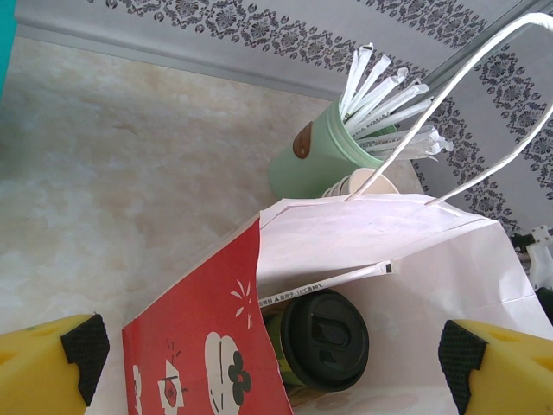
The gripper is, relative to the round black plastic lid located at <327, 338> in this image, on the left.
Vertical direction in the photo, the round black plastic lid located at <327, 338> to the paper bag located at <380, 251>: up.
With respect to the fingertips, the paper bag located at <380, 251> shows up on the right side of the frame.
